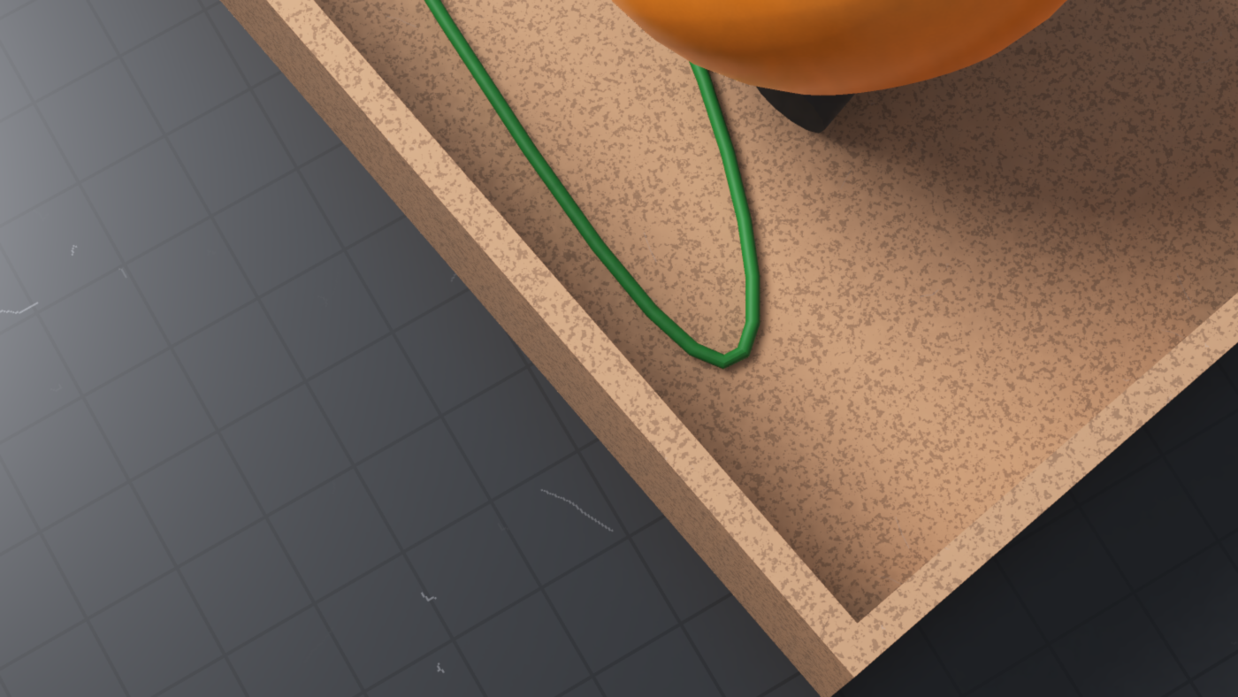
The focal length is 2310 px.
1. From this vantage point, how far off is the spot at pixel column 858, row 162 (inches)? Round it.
About 24 inches
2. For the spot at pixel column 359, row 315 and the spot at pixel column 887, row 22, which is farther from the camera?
The spot at pixel column 359, row 315
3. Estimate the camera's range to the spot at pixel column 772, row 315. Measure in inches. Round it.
About 24 inches
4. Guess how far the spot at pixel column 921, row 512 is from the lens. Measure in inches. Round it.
About 23 inches
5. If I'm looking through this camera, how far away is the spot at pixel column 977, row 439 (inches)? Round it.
About 23 inches
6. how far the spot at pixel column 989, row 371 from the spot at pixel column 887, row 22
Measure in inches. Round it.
About 5 inches
